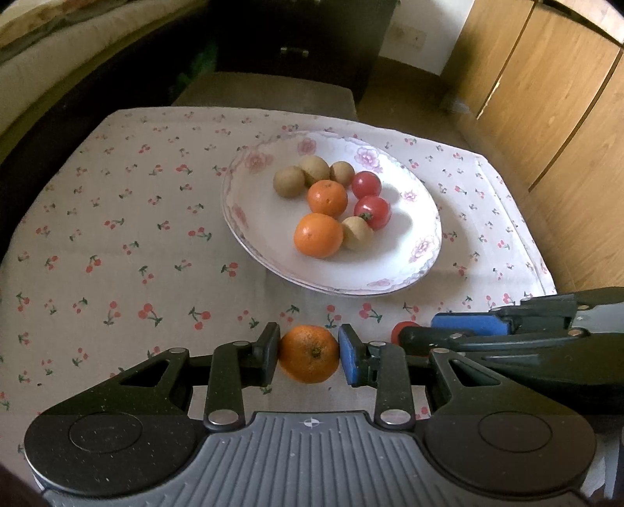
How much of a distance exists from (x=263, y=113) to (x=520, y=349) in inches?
14.05

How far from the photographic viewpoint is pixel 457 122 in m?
1.04

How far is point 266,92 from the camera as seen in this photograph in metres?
0.39

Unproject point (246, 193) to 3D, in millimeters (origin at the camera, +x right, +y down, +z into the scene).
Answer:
(-53, -57, 230)

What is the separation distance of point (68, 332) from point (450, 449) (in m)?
0.23

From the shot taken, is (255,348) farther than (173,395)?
Yes

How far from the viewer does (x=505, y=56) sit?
67.6 cm

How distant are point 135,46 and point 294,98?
0.31 metres

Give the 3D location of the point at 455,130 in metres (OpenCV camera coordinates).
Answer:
(0.613, -0.567, 1.038)

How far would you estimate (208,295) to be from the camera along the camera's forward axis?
0.20 meters

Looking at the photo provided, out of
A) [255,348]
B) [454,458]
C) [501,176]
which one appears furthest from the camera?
[501,176]

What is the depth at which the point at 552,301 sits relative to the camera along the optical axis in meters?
0.13

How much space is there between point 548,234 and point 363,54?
31.53 inches

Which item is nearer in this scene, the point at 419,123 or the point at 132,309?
the point at 132,309

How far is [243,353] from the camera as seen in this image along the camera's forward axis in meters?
0.10

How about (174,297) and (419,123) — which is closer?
(174,297)

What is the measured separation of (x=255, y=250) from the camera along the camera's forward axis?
184 millimetres

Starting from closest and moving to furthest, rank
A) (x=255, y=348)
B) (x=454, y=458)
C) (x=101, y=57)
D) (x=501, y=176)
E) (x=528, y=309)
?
(x=454, y=458) < (x=255, y=348) < (x=528, y=309) < (x=101, y=57) < (x=501, y=176)

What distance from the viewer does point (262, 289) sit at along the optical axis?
0.21 metres

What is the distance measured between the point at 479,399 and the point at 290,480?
0.05m

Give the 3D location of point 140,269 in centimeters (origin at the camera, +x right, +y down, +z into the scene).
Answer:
(-12.7, 0.4, 19.1)

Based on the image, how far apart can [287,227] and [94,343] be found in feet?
0.56

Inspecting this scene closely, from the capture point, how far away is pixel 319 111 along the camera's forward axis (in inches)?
14.96
